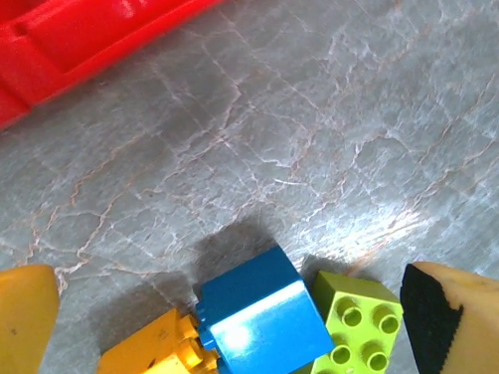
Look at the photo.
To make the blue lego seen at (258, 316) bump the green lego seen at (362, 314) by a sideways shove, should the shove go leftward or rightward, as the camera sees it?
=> rightward
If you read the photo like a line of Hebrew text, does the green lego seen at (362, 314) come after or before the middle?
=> before
